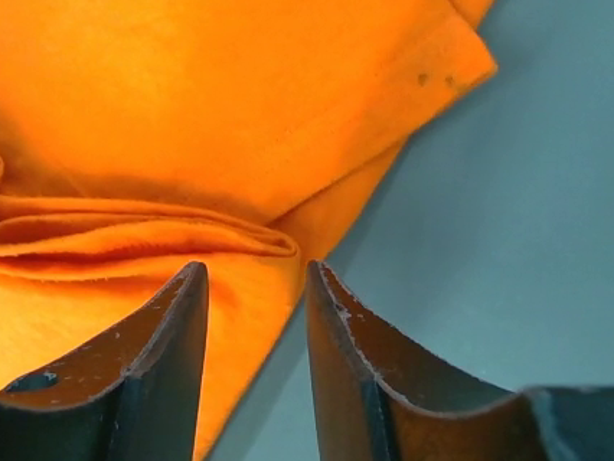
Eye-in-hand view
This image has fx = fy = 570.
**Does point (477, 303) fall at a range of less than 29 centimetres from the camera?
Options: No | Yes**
Yes

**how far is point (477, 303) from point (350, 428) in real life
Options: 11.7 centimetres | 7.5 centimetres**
11.7 centimetres

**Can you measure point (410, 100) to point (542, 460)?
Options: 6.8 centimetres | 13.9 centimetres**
13.9 centimetres

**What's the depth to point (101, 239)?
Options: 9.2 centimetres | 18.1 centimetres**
18.1 centimetres

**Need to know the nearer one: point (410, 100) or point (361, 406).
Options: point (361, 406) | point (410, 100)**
point (361, 406)

